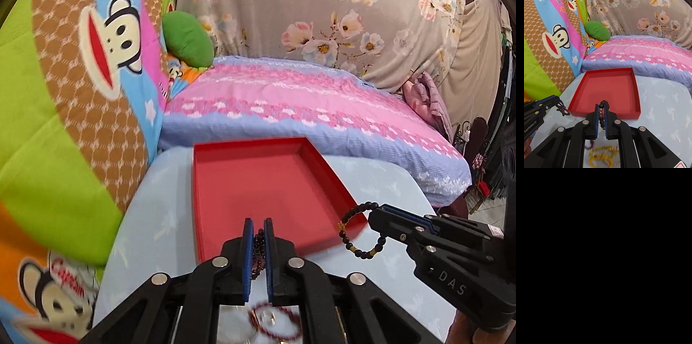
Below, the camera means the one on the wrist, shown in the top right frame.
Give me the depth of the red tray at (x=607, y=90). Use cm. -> Roughly 35.0 cm.
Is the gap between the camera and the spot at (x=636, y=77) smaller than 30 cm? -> No.
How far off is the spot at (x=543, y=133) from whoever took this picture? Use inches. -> Estimated at 8.3 in.
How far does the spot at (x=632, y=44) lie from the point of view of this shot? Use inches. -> Close to 26.2 in.
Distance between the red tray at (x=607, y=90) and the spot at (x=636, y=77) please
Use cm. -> Somewhere around 16.1 cm.
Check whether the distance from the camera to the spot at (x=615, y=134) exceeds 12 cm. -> No.
